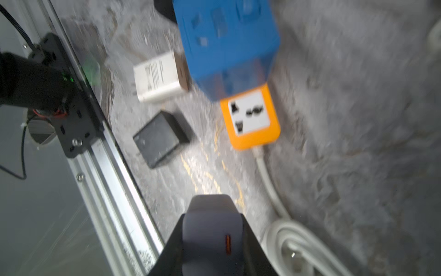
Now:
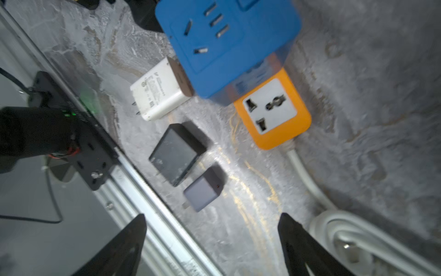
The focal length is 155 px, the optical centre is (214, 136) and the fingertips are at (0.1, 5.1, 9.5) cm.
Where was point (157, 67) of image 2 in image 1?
[162, 57]
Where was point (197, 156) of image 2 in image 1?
[179, 144]
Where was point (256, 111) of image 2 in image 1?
[238, 114]
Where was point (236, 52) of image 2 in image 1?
[229, 48]
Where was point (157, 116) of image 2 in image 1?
[151, 100]
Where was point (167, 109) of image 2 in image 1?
[162, 96]
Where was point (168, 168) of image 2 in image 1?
[149, 149]
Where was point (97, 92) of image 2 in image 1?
[100, 66]
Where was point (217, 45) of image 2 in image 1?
[215, 40]
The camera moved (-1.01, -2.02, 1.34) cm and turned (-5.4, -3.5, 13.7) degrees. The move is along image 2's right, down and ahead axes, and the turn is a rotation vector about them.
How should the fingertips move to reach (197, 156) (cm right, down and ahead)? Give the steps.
Match in image 1: (179, 144)
Lens distortion: small
With the camera's turn undone = (179, 144) rotated by (5.4, 3.5, -13.7) degrees = (190, 136)
Disparity in y = 136 - 156 = -20 px
Pixels from centre = 136 - 136 = 0 px
Depth = (focal length × move down - pixels from centre × move ahead) / disparity = (155 × (-2.02) - 0 × 1.34) / (-20) = (-313.1 - 0) / (-20) = -313.1 / (-20) = 15.7 cm
Right of the camera = (x - centre x) × depth / focal length = (197 - 214) × 15.7 / 155 = -1.7 cm
Down from the camera = (y - centre y) × depth / focal length = (156 - 136) × 15.7 / 155 = 2.0 cm
Offset = (right, down, depth) - fingertips = (-1.7, 2.0, 15.7) - (0.1, 5.1, 9.5) = (-1.8, -3.1, 6.2) cm
Would the fingertips close on that exact spot? no
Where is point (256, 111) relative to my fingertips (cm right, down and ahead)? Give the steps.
Match in image 1: (238, 114)
Lens distortion: small
With the camera's turn undone = (238, 114) rotated by (5.4, 3.5, -13.7) degrees = (240, 92)
Disparity in y = 92 - 111 = -19 px
Pixels from centre = 92 - 136 = -44 px
Depth = (focal length × move down - pixels from centre × move ahead) / disparity = (155 × (-2.02) - (-44) × 1.34) / (-19) = (-313.1 - (-58.96)) / (-19) = -254.14 / (-19) = 13.4 cm
Right of the camera ≈ 3.6 cm
Down from the camera ≈ -2.0 cm
Offset = (right, down, depth) - fingertips = (3.6, -2.0, 13.4) - (0.1, 5.1, 9.5) = (3.5, -7.1, 3.9) cm
Would the fingertips close on that exact spot? no
